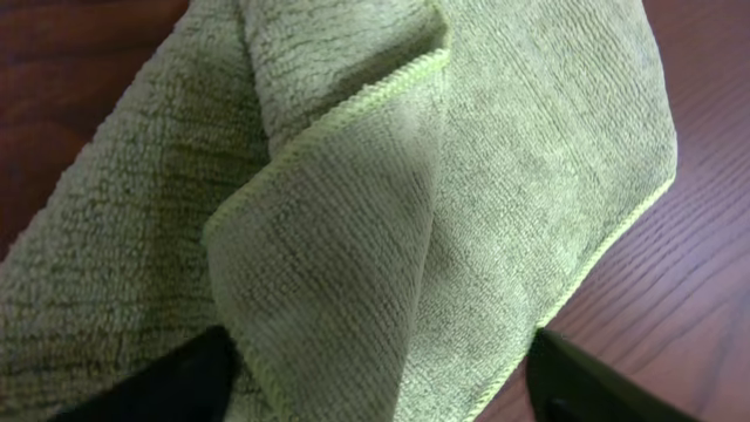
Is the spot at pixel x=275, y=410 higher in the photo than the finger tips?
No.
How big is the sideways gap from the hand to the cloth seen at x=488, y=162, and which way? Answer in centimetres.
For the fingers to line up with the cloth seen at x=488, y=162, the hand should shift 4.1 cm right.
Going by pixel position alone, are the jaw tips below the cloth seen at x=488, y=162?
Yes.
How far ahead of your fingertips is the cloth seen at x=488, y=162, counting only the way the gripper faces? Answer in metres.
For the fingertips to be even with the cloth seen at x=488, y=162, the arm must advance 0.063 m.
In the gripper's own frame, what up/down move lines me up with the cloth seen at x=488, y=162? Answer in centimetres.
The gripper's vertical error to the cloth seen at x=488, y=162, expressed in its own frame, is 2.7 cm up.
